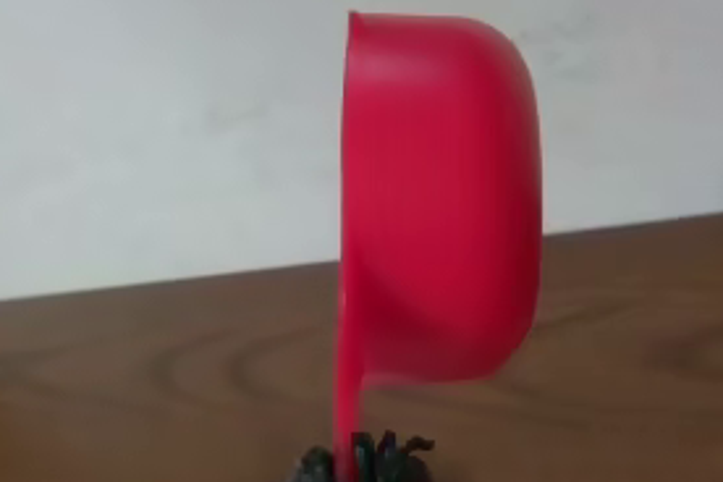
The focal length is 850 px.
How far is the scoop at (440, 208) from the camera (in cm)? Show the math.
Real size ≈ 4.6 cm
Endpoints: (435, 381), (446, 20)
Size in the image = √((446 − 435)² + (381 − 20)²) = 361 px
Distance = focal length × real size / size in the image = 850 × 4.6 / 361 = 10.8 cm
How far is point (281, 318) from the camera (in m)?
0.646
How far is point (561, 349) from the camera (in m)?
0.489
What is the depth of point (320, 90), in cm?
56.1
